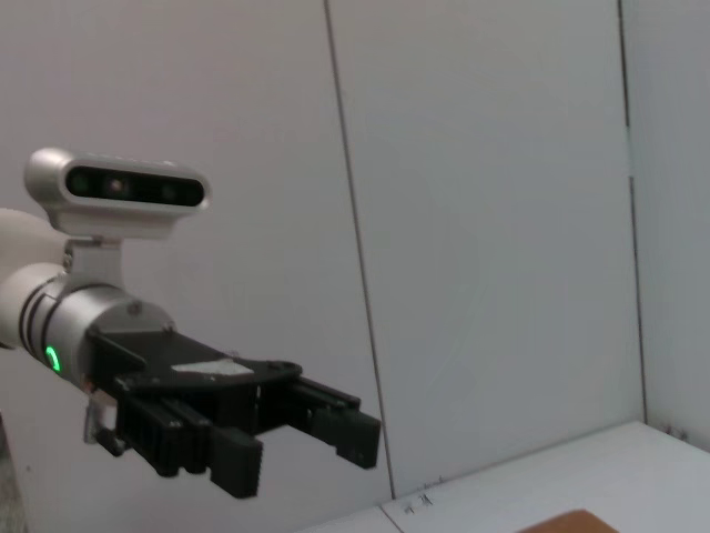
Question: Depth check: which is nearer the camera, pixel column 594, row 351 or pixel column 415, row 49?
[a] pixel column 415, row 49
[b] pixel column 594, row 351
Answer: [a]

Question: Length of the straight line joining pixel column 566, row 173 and pixel column 415, row 49?
[a] 17 centimetres
[b] 11 centimetres
[c] 27 centimetres
Answer: [c]

Question: What's the range from the camera to pixel column 256, row 255?
[a] 138 centimetres
[b] 22 centimetres
[c] 75 centimetres
[d] 40 centimetres
Answer: [c]

Question: Depth comparison between pixel column 566, row 173 and pixel column 110, row 496: which is farther?
[a] pixel column 566, row 173
[b] pixel column 110, row 496
Answer: [a]

